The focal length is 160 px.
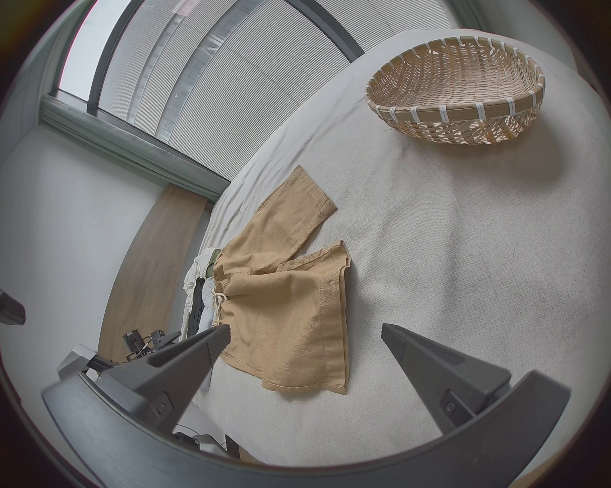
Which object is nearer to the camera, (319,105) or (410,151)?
(410,151)

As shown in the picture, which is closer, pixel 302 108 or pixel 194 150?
pixel 302 108

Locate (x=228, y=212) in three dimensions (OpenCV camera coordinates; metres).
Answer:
(-0.414, -0.177, 0.839)

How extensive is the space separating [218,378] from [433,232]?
0.56m

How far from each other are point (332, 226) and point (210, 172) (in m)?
1.43

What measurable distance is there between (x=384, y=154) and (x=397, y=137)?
1.60 inches

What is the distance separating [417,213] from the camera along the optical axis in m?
0.16

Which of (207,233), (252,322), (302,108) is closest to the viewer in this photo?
(252,322)

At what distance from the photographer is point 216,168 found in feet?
4.11

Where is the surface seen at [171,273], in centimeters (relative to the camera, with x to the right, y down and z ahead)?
(-88.0, 19.1, 90.1)

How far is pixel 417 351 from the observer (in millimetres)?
56

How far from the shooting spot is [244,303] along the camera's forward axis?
0.35m

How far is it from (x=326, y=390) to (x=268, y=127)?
1390 millimetres

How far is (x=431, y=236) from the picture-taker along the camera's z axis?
0.467 ft

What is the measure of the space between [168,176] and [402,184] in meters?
1.61

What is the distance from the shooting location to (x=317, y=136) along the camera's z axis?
1.408 ft

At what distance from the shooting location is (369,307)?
0.549 feet

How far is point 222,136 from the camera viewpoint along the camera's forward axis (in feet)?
3.43

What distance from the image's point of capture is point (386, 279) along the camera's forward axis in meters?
0.16

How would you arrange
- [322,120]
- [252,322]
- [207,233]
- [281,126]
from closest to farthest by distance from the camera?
[252,322]
[322,120]
[281,126]
[207,233]

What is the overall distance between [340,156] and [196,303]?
69.6 centimetres

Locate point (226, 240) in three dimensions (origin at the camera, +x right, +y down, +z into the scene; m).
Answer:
(-0.329, -0.018, 0.658)

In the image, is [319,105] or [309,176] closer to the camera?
[309,176]
